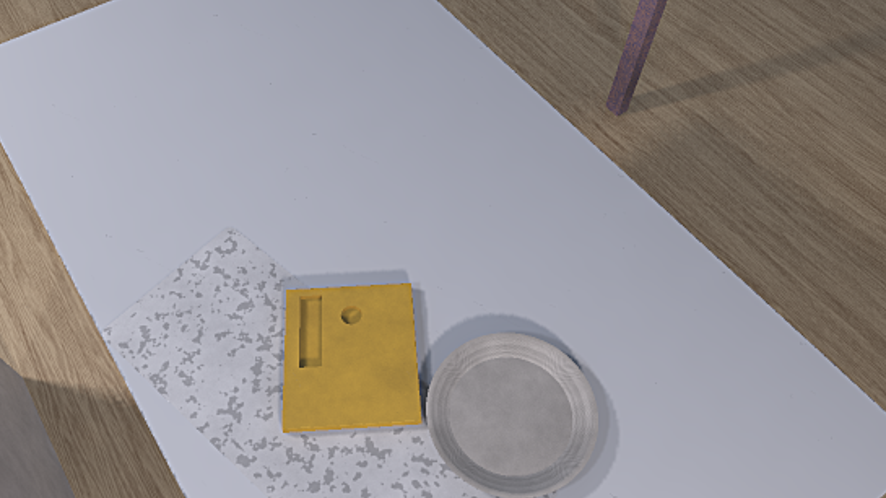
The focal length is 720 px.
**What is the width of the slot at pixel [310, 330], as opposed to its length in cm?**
2.6

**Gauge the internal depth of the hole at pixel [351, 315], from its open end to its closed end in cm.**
0.6

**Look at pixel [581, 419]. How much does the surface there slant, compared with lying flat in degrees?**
28

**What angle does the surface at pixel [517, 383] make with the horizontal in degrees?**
0

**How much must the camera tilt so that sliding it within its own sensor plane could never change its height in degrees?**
33

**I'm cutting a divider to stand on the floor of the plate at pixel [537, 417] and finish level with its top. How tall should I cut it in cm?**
1.1

